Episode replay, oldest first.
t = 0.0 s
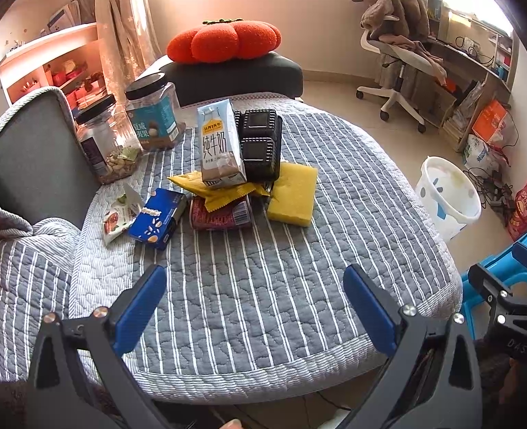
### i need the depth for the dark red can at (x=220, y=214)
27.0 cm.

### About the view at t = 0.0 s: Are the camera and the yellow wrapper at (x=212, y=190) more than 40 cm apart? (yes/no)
No.

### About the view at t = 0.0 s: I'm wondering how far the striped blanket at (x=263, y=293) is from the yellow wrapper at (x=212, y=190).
14.2 cm.

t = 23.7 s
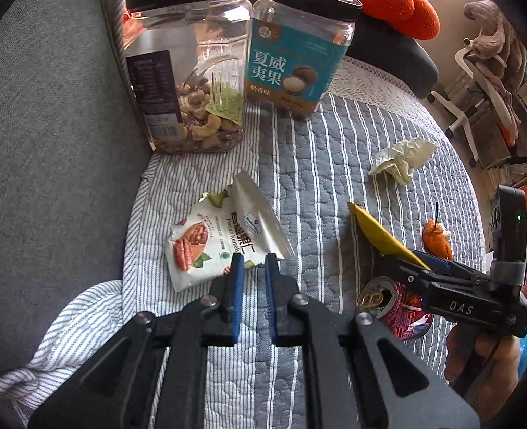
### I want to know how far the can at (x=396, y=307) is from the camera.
14.3 cm.

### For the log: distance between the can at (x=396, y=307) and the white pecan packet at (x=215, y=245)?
16.1 cm.

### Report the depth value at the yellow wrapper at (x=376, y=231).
17.8 cm.

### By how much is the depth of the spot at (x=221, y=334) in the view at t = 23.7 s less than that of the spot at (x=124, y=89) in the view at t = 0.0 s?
85.8 cm.

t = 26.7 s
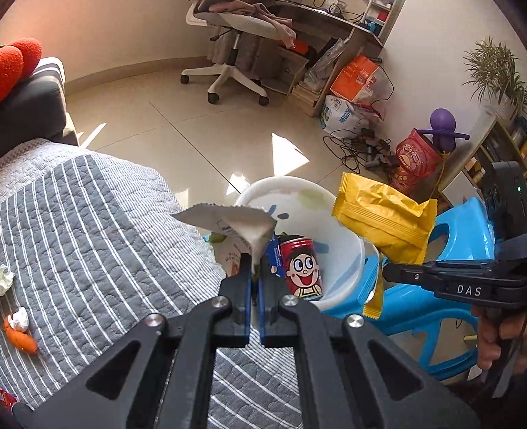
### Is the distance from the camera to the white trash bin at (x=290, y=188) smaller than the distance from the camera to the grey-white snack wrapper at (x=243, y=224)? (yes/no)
No.

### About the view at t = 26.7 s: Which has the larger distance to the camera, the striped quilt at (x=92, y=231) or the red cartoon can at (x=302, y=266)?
The red cartoon can.

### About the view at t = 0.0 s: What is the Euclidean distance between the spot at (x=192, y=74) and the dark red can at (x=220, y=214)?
47.8 cm.

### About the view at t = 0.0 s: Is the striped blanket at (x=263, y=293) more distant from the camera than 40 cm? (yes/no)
No.

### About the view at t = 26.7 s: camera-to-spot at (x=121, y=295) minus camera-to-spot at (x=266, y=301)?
9.1 cm.

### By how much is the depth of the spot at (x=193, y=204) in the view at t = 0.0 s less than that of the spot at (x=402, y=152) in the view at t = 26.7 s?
74.5 cm.

